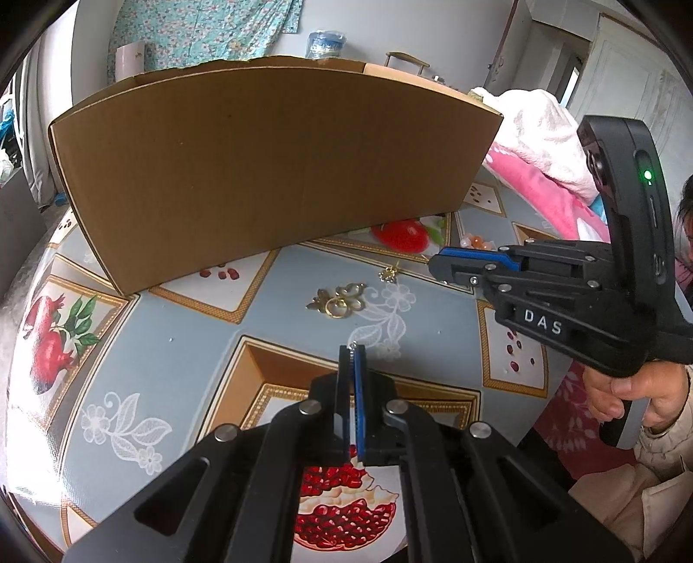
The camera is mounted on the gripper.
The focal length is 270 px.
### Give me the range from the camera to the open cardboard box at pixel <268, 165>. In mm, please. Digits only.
115

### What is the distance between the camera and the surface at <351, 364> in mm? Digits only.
107

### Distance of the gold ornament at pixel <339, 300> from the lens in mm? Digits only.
151

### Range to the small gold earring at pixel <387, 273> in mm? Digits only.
172

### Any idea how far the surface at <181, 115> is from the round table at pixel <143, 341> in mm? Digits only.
112

